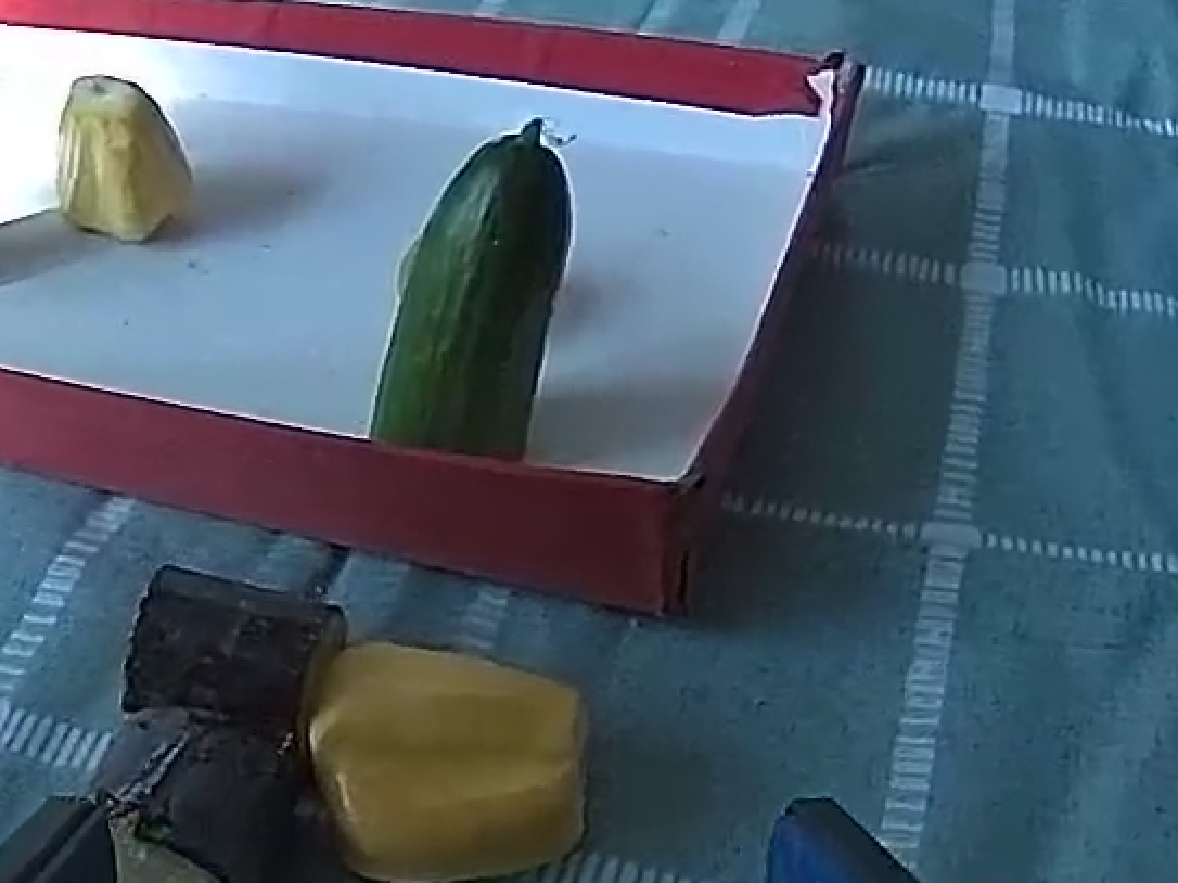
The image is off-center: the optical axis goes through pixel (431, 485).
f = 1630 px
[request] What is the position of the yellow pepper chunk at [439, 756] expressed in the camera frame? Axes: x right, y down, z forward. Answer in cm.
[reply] (0.0, 5.4, 27.5)
